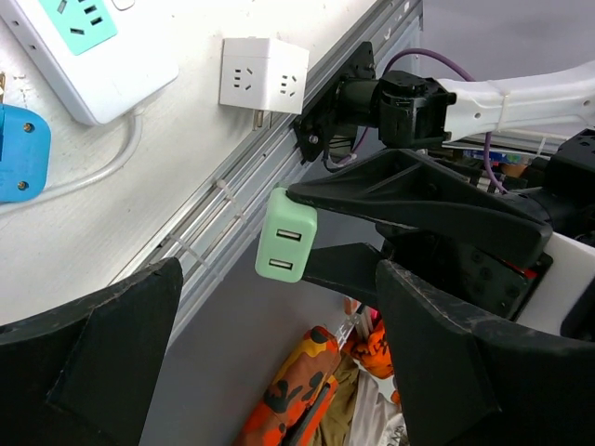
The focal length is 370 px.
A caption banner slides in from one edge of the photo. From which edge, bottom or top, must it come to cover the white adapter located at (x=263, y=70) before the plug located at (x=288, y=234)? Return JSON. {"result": "top"}
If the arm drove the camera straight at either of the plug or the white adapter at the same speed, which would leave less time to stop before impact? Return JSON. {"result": "the plug"}
